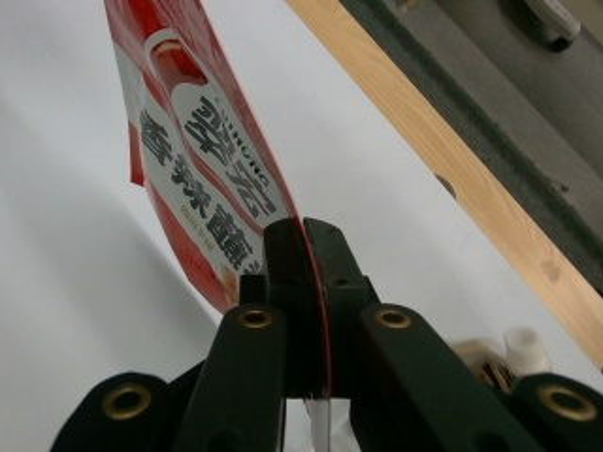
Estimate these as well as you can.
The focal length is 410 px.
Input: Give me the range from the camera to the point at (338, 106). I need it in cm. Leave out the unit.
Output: 43.8
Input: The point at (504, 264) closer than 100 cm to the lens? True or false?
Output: True
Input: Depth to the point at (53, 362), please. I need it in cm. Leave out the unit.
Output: 27.5
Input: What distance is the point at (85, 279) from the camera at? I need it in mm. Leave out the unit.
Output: 300
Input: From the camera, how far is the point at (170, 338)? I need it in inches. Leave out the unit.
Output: 12.1
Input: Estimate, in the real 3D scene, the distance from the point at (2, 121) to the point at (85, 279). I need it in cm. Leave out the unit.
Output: 15.6
